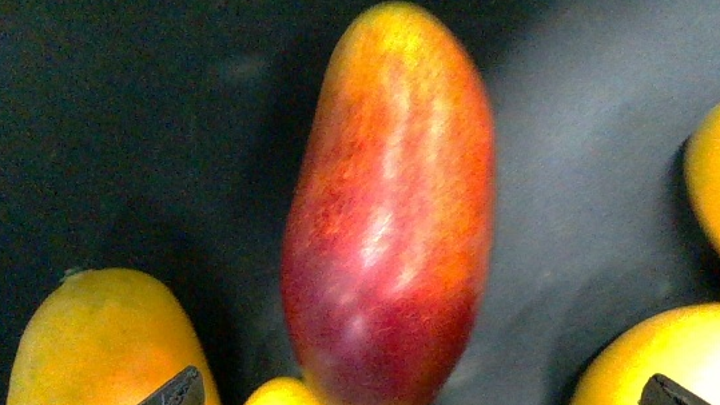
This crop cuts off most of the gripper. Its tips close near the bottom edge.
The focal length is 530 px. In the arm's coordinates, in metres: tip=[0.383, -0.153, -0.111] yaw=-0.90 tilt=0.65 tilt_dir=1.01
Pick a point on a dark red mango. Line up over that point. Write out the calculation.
Dark red mango: pixel (389, 210)
Going straight down, the gripper lands at: (445, 370)
Gap right in the image ≈ -0.012 m
Gap up in the image ≈ 0.039 m
Image right, in the arm's axes = (cos(yaw), sin(yaw)) = (cos(-0.90), sin(-0.90)) = (0.622, -0.783)
Image up, in the arm's axes = (-sin(yaw), cos(yaw)) = (0.783, 0.622)
Move = gap right · image right + gap up · image up = -0.012 · (0.622, -0.783) + 0.039 · (0.783, 0.622) = (0.023, 0.034) m
Goal = tip + move = (0.383, -0.153) + (0.023, 0.034) = (0.406, -0.119) m
Distance to move = √(0.023² + 0.034²) = 0.041 m
Lined up to begin with (within 0.02 m)? 0.041 ≥ 0.02, so no
